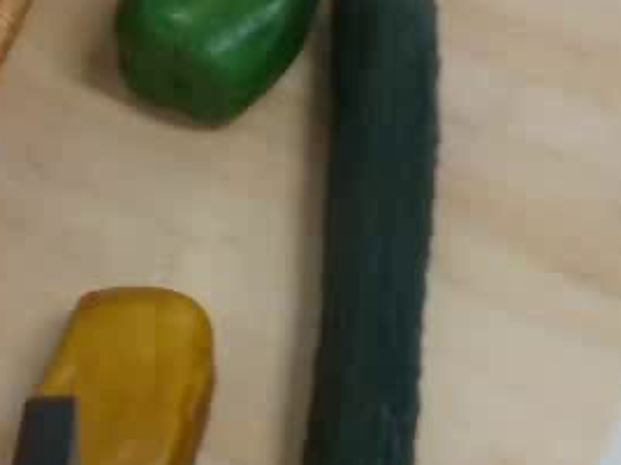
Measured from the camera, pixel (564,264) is 51.7 cm away.
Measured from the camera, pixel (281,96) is 53.8 cm away.
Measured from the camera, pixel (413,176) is 48.5 cm away.
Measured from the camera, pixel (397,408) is 45.0 cm away.
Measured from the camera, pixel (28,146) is 51.5 cm away.
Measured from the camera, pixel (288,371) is 48.5 cm away.
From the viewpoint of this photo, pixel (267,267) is 50.3 cm away.
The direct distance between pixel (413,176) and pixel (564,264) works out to 7.1 cm.
